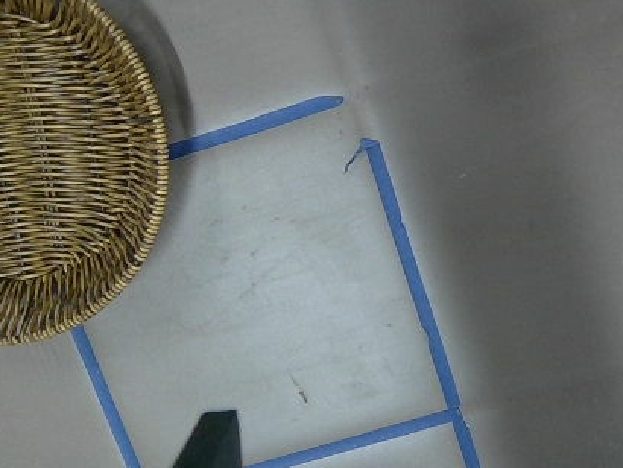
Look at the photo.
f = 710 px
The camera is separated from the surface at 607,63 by 0.433m.
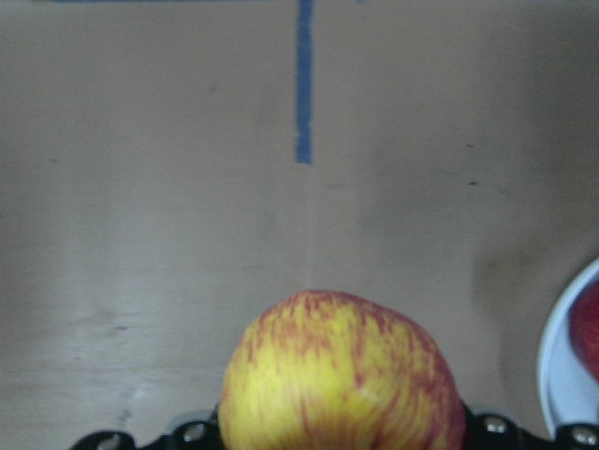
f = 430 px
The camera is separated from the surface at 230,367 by 0.124m.
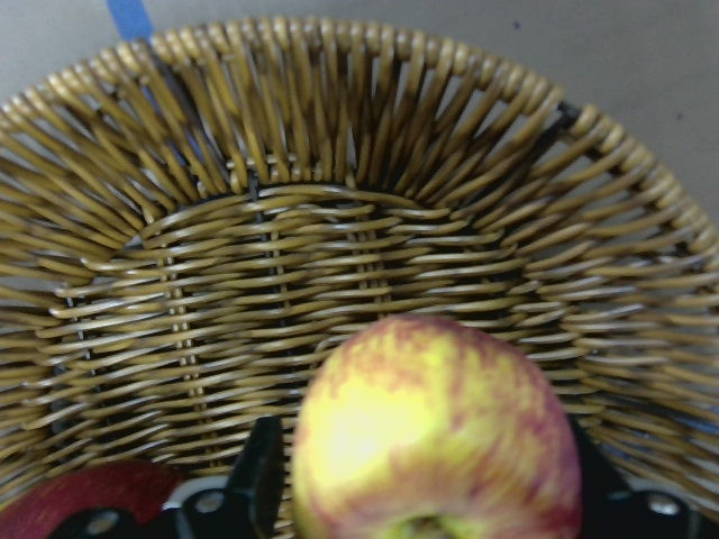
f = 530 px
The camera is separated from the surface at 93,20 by 0.158m.
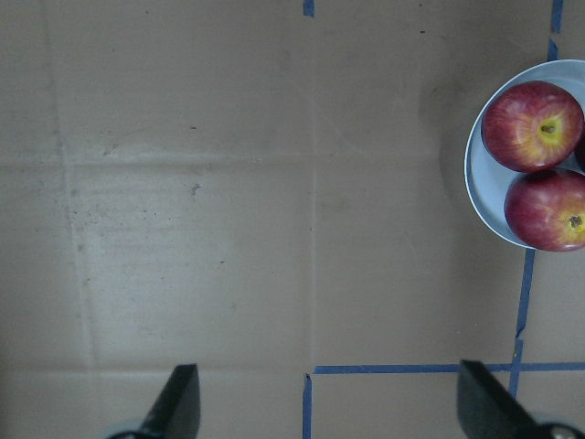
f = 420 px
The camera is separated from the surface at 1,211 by 0.439m.
